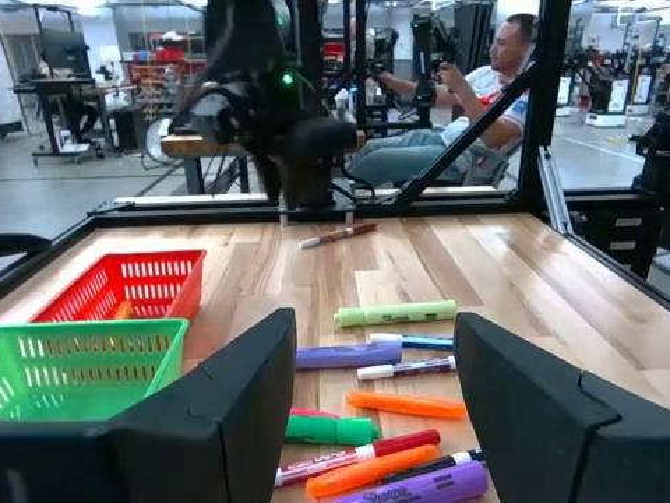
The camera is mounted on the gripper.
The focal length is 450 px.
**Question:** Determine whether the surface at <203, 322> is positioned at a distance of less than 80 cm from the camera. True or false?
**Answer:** true

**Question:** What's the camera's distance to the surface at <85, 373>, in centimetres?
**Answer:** approx. 36.1 cm

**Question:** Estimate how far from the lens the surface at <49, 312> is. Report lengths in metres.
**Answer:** approx. 0.391 m

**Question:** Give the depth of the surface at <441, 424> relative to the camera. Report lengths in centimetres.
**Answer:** approx. 32.4 cm

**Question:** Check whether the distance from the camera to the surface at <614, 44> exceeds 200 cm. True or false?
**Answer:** true

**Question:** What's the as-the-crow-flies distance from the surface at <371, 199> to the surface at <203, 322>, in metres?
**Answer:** approx. 0.416 m

